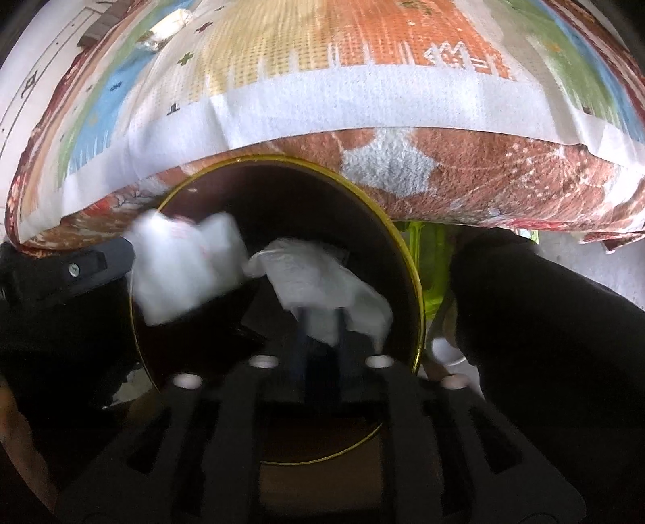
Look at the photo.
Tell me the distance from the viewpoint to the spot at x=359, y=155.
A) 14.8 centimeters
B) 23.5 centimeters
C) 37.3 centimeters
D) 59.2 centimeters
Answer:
A
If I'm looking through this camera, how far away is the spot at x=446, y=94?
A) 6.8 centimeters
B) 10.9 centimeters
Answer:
B
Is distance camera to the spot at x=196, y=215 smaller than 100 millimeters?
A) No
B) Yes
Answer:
A
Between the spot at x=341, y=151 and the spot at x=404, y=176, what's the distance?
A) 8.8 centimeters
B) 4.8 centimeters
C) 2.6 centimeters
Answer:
B
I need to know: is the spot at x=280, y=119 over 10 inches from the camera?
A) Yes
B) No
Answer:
B
